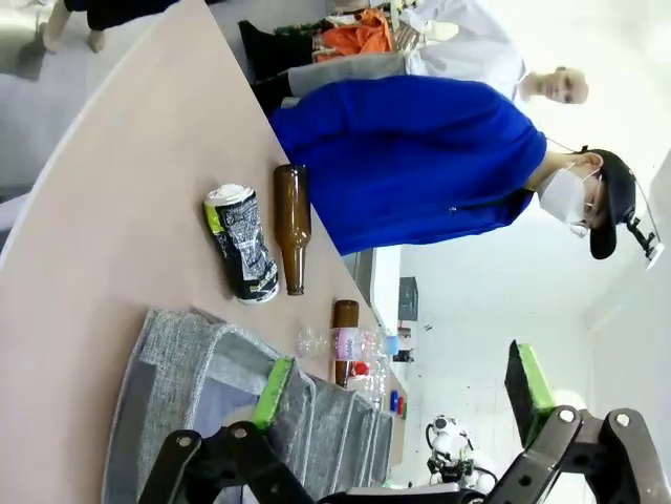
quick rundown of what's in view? A crushed can, brown and clear bottles and a bin on a table, with a masked person in blue, a mannequin and a white robot behind.
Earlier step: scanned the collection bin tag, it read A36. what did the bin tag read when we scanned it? The bin tag read A36.
Is the point at 358,477 set back farther from the camera than the point at 117,470? (yes/no) yes
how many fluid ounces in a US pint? 16 US fluid ounces
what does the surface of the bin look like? It has a mottled, heathered grey fabric look.
Depth-wise, which is further back, the point at 323,403 or the silver can at 242,245? Reply in plain English. Of the point at 323,403 and the silver can at 242,245, the more distant from the viewpoint is the point at 323,403.
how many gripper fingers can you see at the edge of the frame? Two gripper fingers are visible.
Based on this photo, what's the distance between the point at 323,403 and the silver can at 242,245, in inches? Roughly is fine. Reply in plain English. The distance from the point at 323,403 to the silver can at 242,245 is 11 inches.
